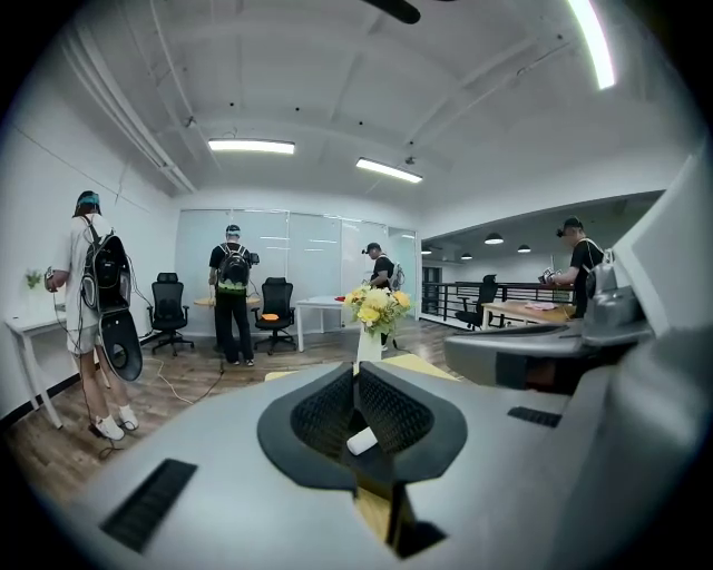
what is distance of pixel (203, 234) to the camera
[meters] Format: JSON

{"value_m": 2.43}

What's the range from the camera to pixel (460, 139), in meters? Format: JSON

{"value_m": 2.36}

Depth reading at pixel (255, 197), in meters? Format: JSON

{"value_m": 2.81}

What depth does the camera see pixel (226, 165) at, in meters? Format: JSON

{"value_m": 2.51}

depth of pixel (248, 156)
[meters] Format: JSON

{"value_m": 2.57}

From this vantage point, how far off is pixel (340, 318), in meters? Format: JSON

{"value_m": 3.46}

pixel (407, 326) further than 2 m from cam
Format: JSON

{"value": true}

